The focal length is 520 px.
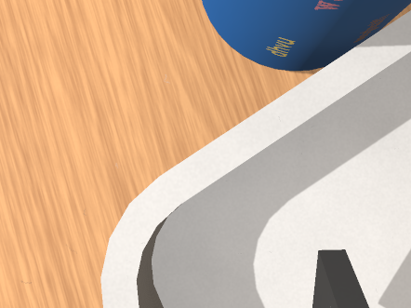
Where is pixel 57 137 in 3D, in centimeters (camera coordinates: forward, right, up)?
(14.5, -4.1, 0.4)

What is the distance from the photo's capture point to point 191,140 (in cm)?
14.4

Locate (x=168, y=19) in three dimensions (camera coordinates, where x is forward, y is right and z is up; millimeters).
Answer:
(146, -10, 38)

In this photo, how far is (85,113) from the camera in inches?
5.71

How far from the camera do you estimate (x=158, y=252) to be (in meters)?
0.140

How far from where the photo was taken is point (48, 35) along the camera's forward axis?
146 mm

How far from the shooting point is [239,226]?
0.140 m

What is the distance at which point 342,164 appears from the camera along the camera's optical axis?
140mm

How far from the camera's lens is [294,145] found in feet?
0.461

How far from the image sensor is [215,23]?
0.135m

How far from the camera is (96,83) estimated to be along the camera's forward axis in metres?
0.145
